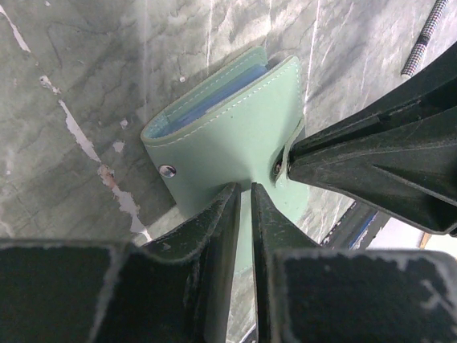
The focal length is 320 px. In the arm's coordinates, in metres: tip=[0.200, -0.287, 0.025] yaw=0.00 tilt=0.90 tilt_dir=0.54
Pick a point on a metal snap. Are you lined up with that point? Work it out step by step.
Metal snap: pixel (167, 170)
Where the gripper would land if lowered vertically: (248, 186)
Offset right in the image ≈ -0.038 m
Offset up in the image ≈ 0.022 m
Image right, in the arm's axes = (cos(yaw), sin(yaw)) = (cos(0.00), sin(0.00)) = (1.000, 0.000)
Image up, in the arm's axes = (-sin(yaw), cos(yaw)) = (0.000, 1.000)
Move = offset right × image right + offset up × image up = -0.038 × (1.000, 0.000) + 0.022 × (0.000, 1.000) = (-0.038, 0.022) m
New position = tip + move = (0.200, -0.287) + (-0.038, 0.022) = (0.162, -0.265) m
Distance to move = √((-0.038)² + 0.022²) = 0.044 m
Lined up (within 0.02 m)? 0.044 ≥ 0.02, so no
